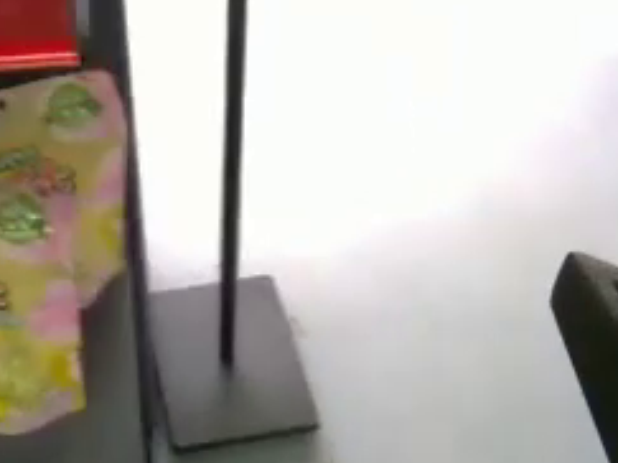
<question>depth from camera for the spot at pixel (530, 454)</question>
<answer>Roughly 120 centimeters</answer>
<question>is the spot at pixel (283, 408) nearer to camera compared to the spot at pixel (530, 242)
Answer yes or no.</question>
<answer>Yes</answer>
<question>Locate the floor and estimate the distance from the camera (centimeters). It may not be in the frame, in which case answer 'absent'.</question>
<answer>(550, 82), 170 centimeters</answer>
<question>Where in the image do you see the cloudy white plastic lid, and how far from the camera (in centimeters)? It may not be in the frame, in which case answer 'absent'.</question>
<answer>absent</answer>
